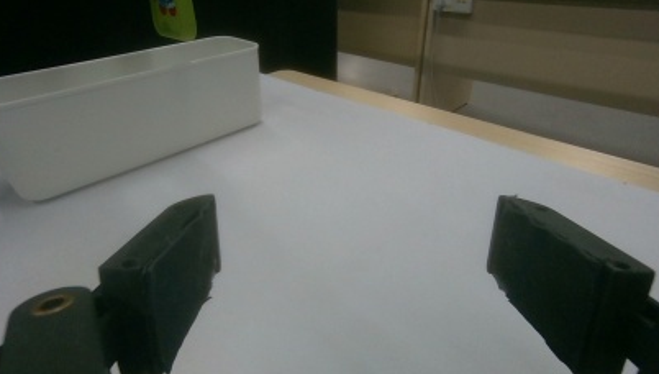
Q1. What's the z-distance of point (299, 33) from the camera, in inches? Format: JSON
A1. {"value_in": 52.3}

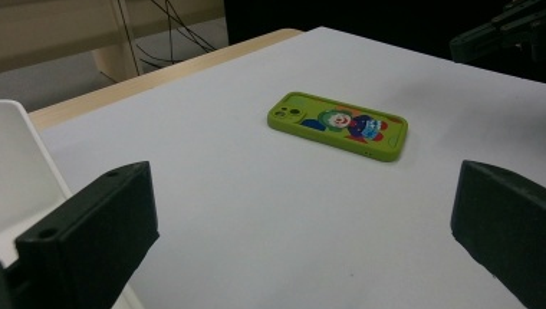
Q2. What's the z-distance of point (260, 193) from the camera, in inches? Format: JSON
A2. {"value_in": 10.9}

